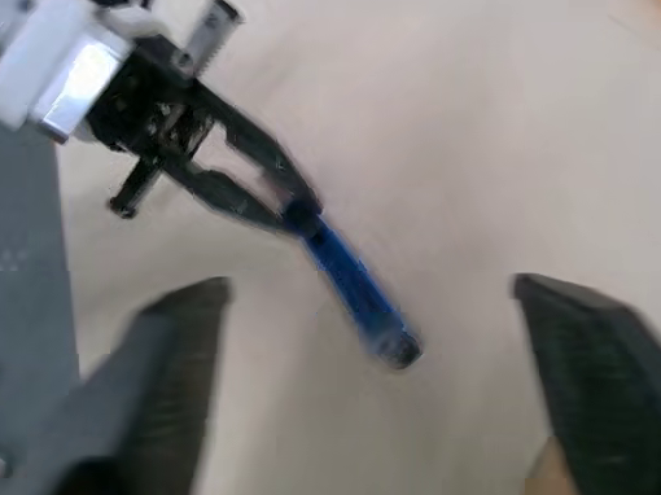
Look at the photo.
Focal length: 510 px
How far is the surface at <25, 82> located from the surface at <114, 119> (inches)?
2.1 in
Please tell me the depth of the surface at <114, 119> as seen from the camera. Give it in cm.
20.1 cm
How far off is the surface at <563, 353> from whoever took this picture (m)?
0.080 m
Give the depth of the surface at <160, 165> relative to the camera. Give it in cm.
21.4 cm
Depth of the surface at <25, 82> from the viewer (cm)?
14.7 cm
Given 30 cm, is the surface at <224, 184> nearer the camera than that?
yes
